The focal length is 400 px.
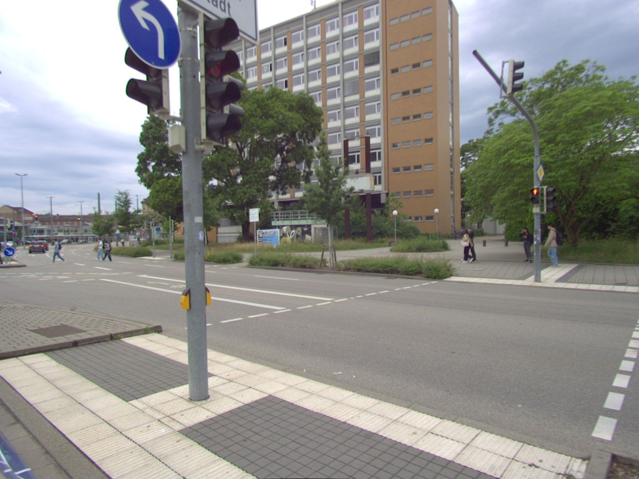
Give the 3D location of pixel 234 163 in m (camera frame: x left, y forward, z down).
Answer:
(8.78, 40.83, -7.68)

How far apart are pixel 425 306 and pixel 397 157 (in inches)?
2084

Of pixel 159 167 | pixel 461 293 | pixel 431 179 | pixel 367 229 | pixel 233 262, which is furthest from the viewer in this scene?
pixel 431 179

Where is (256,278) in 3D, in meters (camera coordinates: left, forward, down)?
(2.89, 18.21, 1.71)

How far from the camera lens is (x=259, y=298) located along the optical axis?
1130 cm

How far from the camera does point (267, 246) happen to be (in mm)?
35318

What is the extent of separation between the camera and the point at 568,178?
634 inches

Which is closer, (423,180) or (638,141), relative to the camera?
(638,141)

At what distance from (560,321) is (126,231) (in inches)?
1677

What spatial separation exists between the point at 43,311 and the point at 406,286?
10.7 metres

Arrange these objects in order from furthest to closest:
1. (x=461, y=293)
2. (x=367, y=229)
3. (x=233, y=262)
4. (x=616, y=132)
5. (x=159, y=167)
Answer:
(x=159, y=167)
(x=367, y=229)
(x=233, y=262)
(x=616, y=132)
(x=461, y=293)

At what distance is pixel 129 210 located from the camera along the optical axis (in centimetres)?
4170

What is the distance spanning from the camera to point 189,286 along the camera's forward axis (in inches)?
587

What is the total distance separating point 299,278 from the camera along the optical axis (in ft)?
57.9

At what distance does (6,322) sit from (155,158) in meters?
39.2

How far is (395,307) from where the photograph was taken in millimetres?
9632

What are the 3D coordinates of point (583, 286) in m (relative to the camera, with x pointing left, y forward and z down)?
(-8.27, 12.79, 1.45)

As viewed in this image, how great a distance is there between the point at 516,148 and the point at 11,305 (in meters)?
20.8

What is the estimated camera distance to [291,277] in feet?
59.3

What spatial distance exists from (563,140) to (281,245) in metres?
23.1

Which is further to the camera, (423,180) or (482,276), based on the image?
(423,180)

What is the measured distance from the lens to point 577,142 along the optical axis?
1567 cm

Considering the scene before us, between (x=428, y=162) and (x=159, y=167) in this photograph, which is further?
(x=428, y=162)
